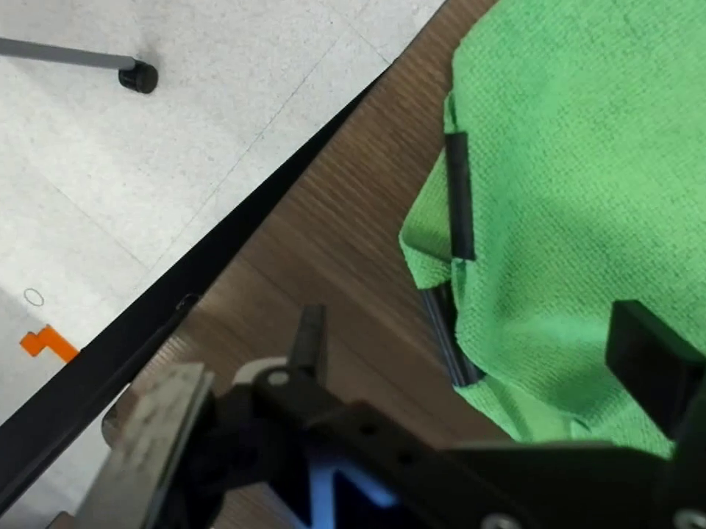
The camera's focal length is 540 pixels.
[request] For point (515, 313) and point (352, 45), whose distance to the camera is larger?
[reply] Point (352, 45)
[request] Point (166, 204) is how far from the camera, in centimeters? A rough figure will do.
[reply] Around 108 centimeters
[request] the camera and point (28, 166) more than 55 centimeters apart? True or false?
[reply] True
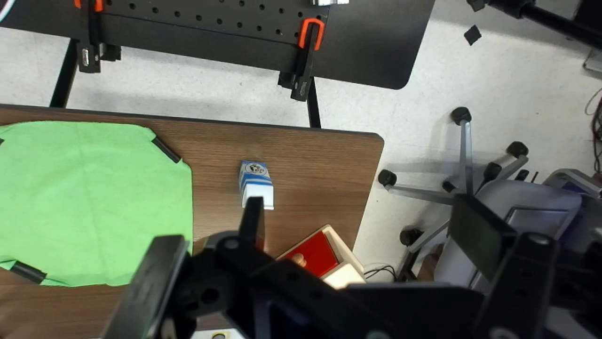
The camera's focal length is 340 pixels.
[request] For point (322, 209) and point (434, 60), whose distance to the camera is larger?
[reply] Point (434, 60)
[request] Point (569, 217) is how far from the camera, in centimeters? A rough figure will do.
[reply] Around 105 centimeters
[request] the camera and point (407, 236) more than 230 centimeters apart? True or false?
[reply] False
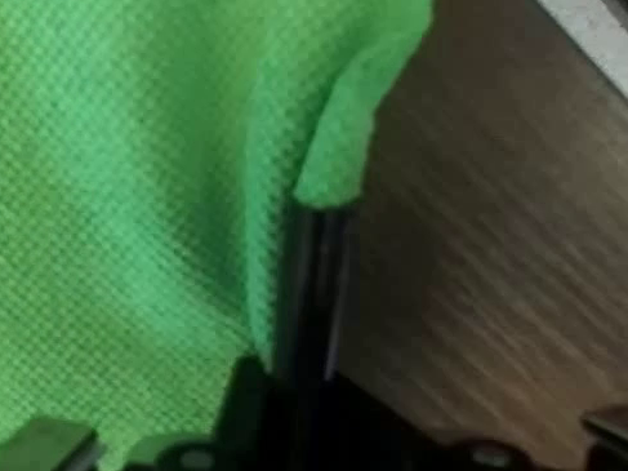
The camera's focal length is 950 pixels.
[request] For point (245, 25) and point (620, 38), whose distance to the camera is larger?
[reply] Point (620, 38)
[request] Point (571, 337) is how far from the camera, in centimeters? A rough figure will do.
[reply] Around 17 centimeters
[request] the camera and point (252, 438) more than 7 centimeters apart? True or false?
[reply] True
